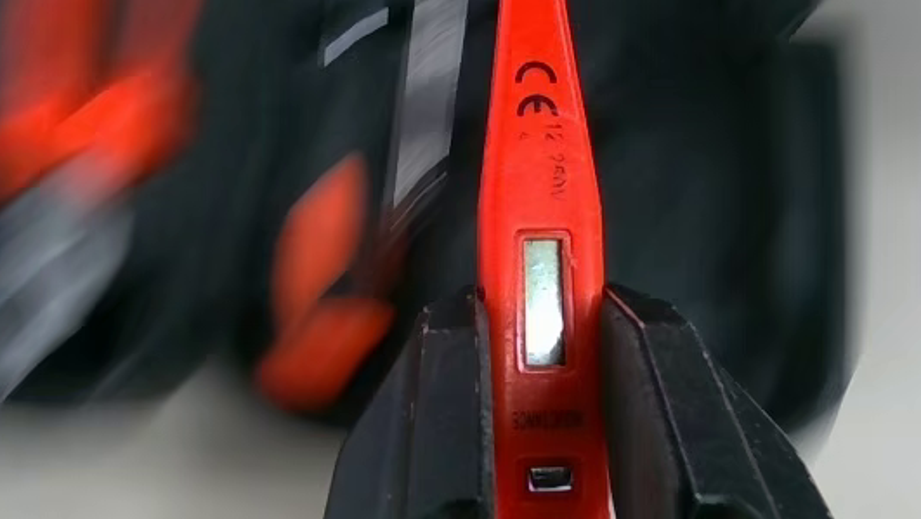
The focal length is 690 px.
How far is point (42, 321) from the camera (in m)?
0.143
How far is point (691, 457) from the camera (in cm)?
6.2
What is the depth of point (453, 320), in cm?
8.3
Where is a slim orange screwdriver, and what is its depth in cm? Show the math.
Location: (528, 183)
Opposite edges: (477, 249), (603, 246)
Apparent size = √((603 − 477)² + (249 − 246)²) = 126 px
Actual size ≈ 1.7 cm
Depth = focal length × actual size / apparent size = 690 × 1.7 / 126 = 9.3 cm
